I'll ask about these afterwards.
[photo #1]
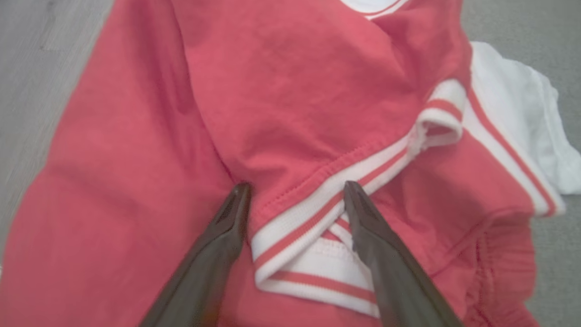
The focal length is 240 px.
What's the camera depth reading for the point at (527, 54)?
15.7 cm.

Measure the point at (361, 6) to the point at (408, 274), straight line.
17.2 cm.

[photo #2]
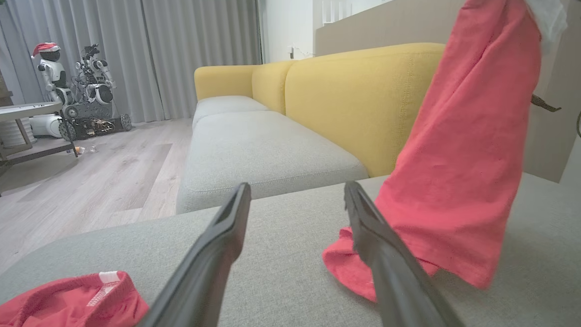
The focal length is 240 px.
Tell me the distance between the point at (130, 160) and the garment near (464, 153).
215.2 cm.

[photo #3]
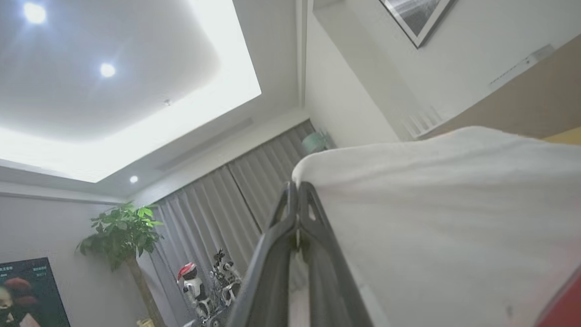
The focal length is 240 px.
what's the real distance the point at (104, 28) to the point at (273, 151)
248.0 cm.

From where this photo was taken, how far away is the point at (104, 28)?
155.7 cm.

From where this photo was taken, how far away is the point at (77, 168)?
258.4 cm.

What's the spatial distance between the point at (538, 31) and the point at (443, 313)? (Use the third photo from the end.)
23.0 cm.

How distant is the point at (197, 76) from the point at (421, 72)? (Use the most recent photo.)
190.5 cm.

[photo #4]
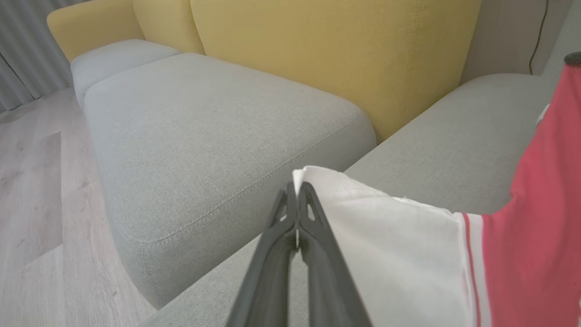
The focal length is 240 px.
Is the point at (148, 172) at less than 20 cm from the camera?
No.

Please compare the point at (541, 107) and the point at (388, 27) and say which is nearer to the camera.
The point at (541, 107).

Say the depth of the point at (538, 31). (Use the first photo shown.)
16.8 cm.

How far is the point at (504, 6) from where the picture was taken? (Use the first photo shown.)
17.7 cm.

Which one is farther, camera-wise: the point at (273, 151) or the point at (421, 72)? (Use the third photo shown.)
The point at (273, 151).

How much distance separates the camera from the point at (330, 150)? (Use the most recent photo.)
48.6 cm.

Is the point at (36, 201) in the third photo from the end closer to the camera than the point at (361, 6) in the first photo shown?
No.

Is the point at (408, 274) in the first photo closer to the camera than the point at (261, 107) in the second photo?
Yes.

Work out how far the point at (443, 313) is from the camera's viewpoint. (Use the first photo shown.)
5.4 cm.

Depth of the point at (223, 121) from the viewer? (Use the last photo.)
52.9 cm.

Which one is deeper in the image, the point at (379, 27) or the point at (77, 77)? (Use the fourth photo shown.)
The point at (77, 77).

